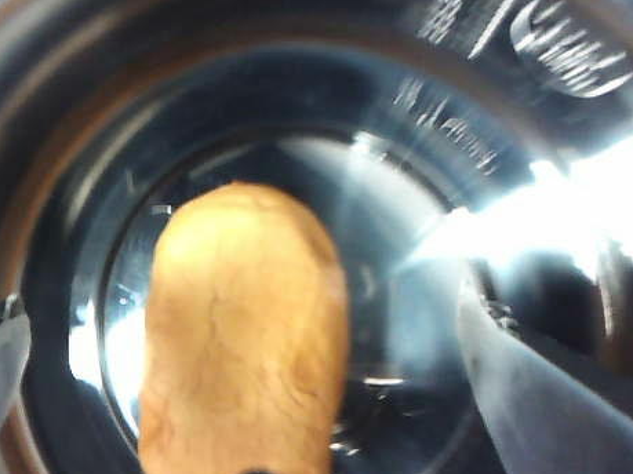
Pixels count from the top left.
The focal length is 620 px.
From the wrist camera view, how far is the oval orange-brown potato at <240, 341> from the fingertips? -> 19 millimetres.
